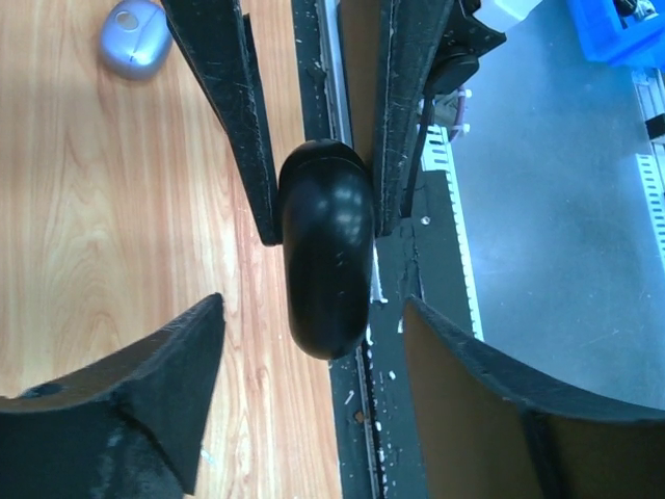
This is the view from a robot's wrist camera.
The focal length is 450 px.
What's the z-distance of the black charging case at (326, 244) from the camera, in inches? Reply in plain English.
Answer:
The camera is 4.2 inches from the black charging case at (326, 244).
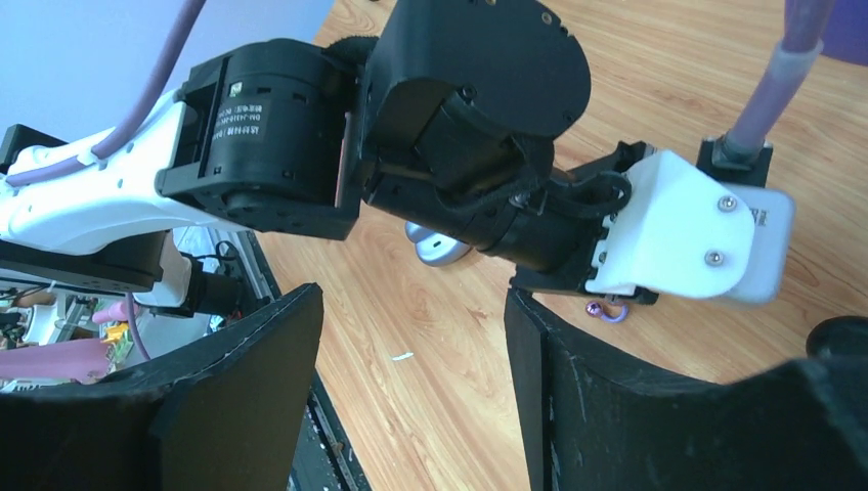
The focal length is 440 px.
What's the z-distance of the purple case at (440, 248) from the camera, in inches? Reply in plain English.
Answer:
The camera is 16.3 inches from the purple case at (440, 248).
